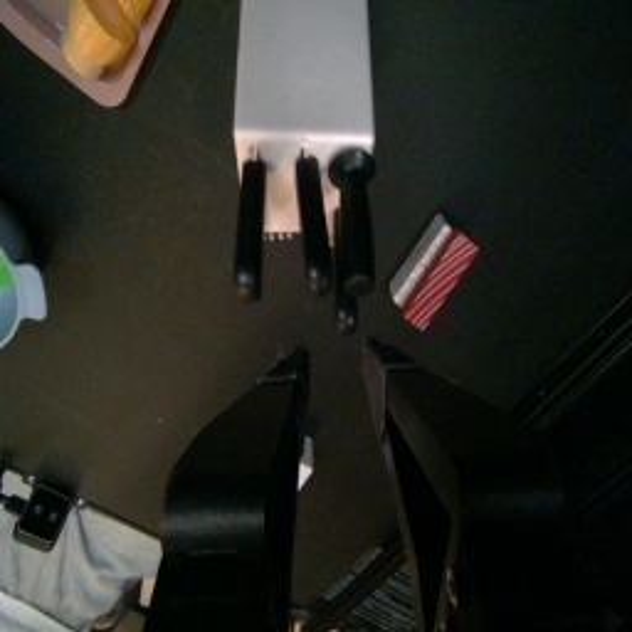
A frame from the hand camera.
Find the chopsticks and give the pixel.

I'd need a view that shows the chopsticks, and this one doesn't.

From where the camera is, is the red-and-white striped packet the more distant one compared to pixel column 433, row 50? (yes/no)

yes

